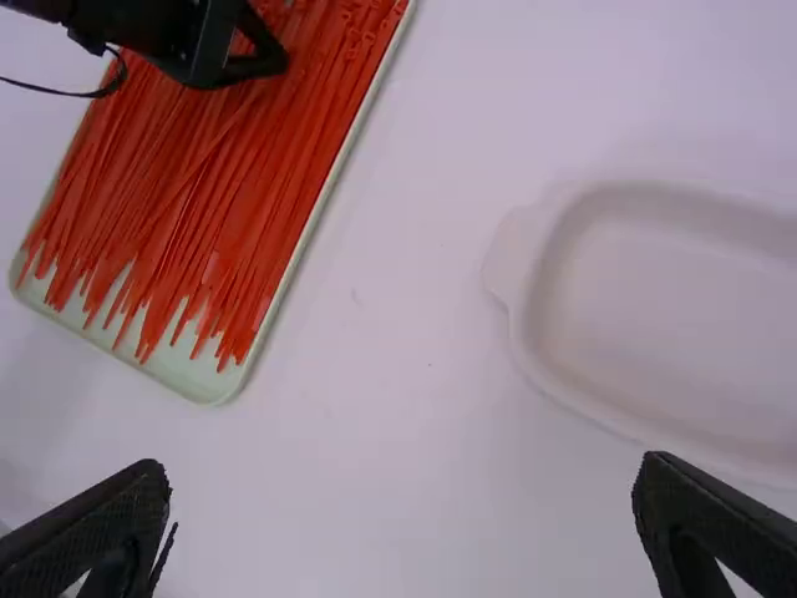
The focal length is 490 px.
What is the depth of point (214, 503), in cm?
35.4
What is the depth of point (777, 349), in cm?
27.8
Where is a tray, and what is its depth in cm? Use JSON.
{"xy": [187, 374], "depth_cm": 37.6}
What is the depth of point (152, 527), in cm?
8.9
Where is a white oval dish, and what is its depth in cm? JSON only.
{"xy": [671, 324], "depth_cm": 29.5}
